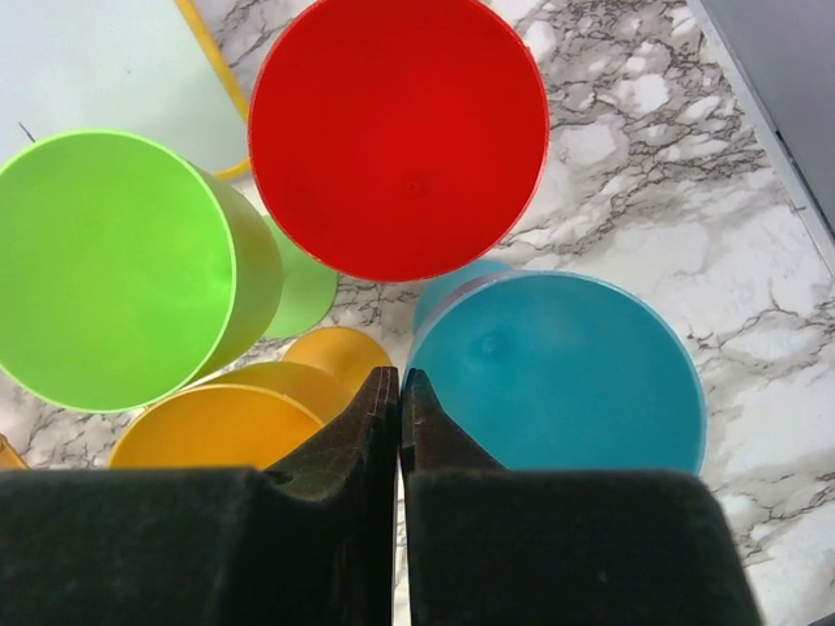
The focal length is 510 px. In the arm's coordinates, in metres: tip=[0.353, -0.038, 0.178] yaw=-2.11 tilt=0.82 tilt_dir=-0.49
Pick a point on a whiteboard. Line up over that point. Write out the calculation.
Whiteboard: pixel (85, 64)
Going straight down, the gripper lands at: (428, 335)
Offset right in the image ≈ -0.146 m
Offset up in the image ≈ 0.129 m
Image right, in the arm's axes = (cos(yaw), sin(yaw)) = (cos(-2.11), sin(-2.11)) = (-0.513, -0.858)
Image up, in the arm's axes = (-sin(yaw), cos(yaw)) = (0.858, -0.513)
Move = offset right * image right + offset up * image up = -0.146 * (-0.513, -0.858) + 0.129 * (0.858, -0.513) = (0.186, 0.059) m
Goal = tip + move = (0.353, -0.038) + (0.186, 0.059) = (0.539, 0.021) m
Length of the move = sqrt(0.186^2 + 0.059^2) = 0.195 m
Already lined up (within 0.02 m)? 0.195 >= 0.02, so no
